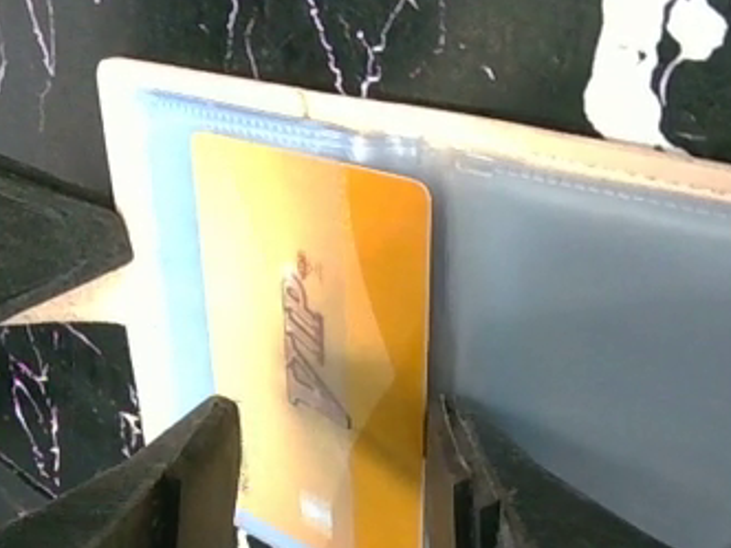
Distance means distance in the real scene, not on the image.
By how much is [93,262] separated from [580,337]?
10.9 cm

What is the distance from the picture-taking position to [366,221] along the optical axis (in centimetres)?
14.7

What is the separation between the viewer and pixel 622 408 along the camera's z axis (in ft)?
0.419

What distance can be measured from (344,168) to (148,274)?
0.218 ft

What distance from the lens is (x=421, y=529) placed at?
16.1cm

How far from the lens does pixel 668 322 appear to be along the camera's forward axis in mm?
119

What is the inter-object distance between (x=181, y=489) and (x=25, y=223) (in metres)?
0.102

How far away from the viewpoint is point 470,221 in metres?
0.137

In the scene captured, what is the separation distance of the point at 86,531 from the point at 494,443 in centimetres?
5.4

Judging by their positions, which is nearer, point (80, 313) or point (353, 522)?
point (353, 522)

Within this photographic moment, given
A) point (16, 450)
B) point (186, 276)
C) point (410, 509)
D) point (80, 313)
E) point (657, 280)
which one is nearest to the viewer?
point (657, 280)

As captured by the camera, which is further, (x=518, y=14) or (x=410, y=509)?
(x=410, y=509)

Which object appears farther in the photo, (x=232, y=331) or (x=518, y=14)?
(x=232, y=331)

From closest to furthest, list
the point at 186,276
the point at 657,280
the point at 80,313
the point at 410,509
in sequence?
the point at 657,280 → the point at 410,509 → the point at 186,276 → the point at 80,313

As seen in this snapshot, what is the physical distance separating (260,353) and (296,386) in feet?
0.034

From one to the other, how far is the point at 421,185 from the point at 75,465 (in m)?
0.170

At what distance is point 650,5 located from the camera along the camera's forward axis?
0.370 feet

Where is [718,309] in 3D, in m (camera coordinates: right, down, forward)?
(0.047, 0.005, 0.114)

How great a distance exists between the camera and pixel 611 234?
0.121m

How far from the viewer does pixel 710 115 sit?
11.3 cm

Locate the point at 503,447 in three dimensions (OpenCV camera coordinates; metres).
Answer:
(0.018, 0.023, 0.113)

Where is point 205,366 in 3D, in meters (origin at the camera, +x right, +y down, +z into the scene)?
(-0.035, 0.020, 0.189)

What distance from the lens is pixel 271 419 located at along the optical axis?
0.584 ft
